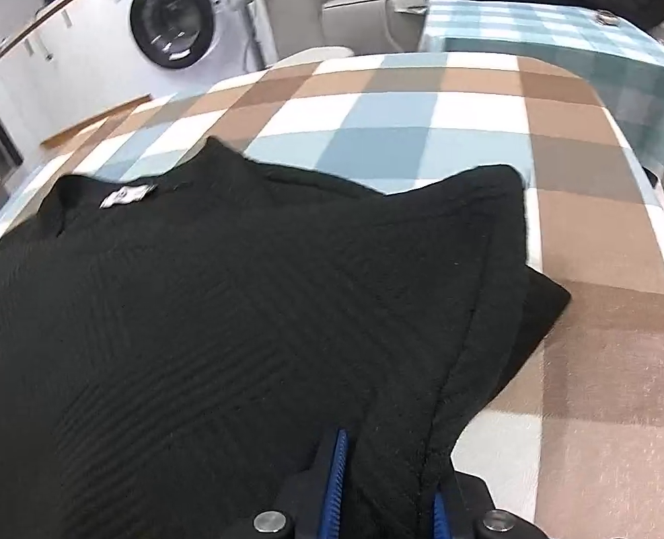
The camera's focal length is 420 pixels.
Comparing pixel (144, 80) with pixel (363, 31), the object at greater depth is pixel (144, 80).
Pixel (193, 13) lies at roughly 1.74 m from the camera.
The scene depth at pixel (215, 374) is 0.16 m.
The distance from the camera to pixel (554, 458) comes out to 0.12 m.
Straight-line distance, pixel (363, 31) to pixel (193, 13): 0.97 m.
The z-distance from the camera to pixel (574, 97) is 0.29 m.
The estimated depth of pixel (385, 39) from the camera is 1.42 m.
